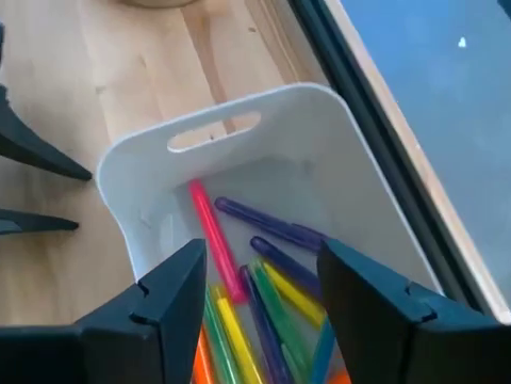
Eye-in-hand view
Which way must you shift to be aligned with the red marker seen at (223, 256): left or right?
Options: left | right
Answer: left
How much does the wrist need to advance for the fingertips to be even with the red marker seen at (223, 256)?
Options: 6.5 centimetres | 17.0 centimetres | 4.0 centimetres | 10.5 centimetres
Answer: 10.5 centimetres
